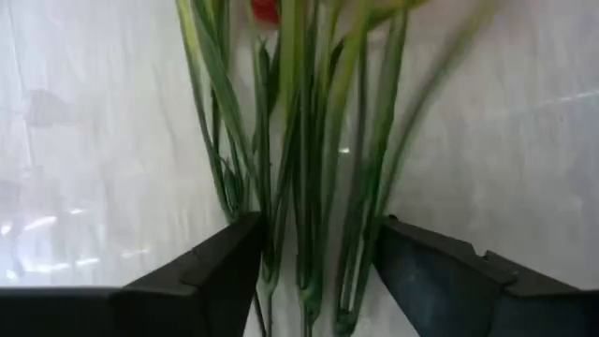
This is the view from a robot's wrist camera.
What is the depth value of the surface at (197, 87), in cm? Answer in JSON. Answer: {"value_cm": 11.2}
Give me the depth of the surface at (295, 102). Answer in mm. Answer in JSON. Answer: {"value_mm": 109}
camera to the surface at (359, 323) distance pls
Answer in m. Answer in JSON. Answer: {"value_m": 0.109}
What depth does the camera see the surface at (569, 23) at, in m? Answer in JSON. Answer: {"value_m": 0.104}
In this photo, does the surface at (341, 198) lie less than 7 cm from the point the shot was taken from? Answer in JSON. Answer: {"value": false}
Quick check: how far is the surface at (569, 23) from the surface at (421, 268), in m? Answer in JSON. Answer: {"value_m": 0.100}
